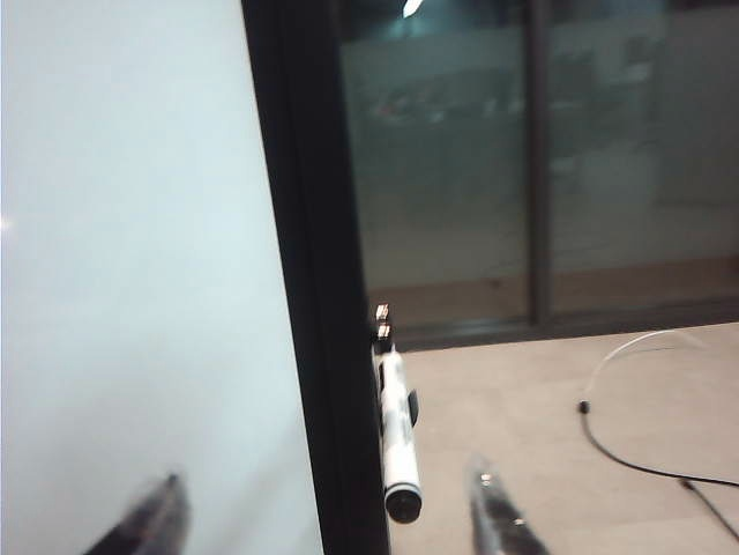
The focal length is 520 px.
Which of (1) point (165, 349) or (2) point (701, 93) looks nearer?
(1) point (165, 349)

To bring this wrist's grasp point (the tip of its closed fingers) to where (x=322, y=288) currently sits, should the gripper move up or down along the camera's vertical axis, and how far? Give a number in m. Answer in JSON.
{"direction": "up", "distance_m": 0.032}

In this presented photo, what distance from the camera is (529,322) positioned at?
2043mm

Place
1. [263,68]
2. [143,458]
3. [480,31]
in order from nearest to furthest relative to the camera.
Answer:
[263,68] → [143,458] → [480,31]

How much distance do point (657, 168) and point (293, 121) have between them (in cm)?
206.4

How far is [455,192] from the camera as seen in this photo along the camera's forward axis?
1.824m

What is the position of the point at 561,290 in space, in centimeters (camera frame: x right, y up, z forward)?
(71.6, -5.8, 203.0)

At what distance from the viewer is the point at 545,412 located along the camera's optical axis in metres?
1.690

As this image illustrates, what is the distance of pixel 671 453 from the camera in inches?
58.15

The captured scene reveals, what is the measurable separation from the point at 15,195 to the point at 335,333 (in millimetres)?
148

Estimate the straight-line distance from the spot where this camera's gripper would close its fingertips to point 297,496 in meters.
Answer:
0.209

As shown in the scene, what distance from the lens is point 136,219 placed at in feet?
0.756

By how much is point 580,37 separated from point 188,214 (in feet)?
6.043

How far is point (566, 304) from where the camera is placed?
2.054 meters

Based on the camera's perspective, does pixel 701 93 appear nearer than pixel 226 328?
No

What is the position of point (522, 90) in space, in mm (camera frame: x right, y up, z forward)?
(487, 615, 1755)

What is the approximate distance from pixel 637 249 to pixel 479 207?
68.6 cm

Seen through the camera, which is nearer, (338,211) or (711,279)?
(338,211)

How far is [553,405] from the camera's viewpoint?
172.3 centimetres

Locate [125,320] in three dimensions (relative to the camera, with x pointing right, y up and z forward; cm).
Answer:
(-11.7, -2.1, 24.7)

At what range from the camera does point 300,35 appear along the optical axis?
0.198 metres

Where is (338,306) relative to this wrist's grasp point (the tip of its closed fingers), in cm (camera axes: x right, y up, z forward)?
(-0.7, 2.3, 13.5)

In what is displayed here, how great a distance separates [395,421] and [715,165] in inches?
85.91

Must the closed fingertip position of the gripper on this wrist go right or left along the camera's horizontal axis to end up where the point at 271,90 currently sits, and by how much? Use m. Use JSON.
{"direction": "left", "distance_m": 0.033}

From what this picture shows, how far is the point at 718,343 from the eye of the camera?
2.060 meters

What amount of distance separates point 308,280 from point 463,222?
1.677m

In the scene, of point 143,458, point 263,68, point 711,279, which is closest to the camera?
point 263,68
